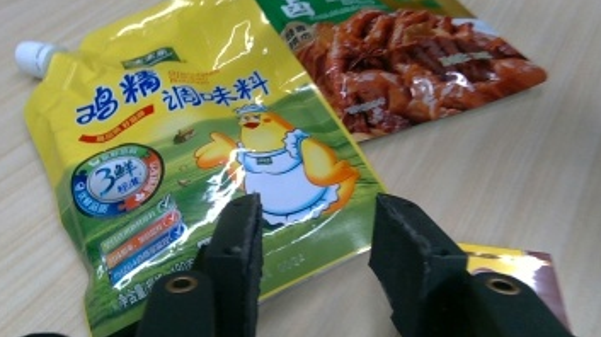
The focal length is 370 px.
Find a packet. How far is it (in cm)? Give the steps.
Pixel: (181, 119)
Edges: (57, 198), (333, 112)
Span in pixels = sqrt((333 - 57)^2 + (198 - 112)^2) = 289 px
Physical span ≈ 14.2 cm
Depth = focal length * physical span / span in pixels = 370 * 14.2 / 289 = 18.2 cm
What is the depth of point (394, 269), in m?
0.088
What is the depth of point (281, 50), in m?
0.219
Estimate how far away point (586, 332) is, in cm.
15.9
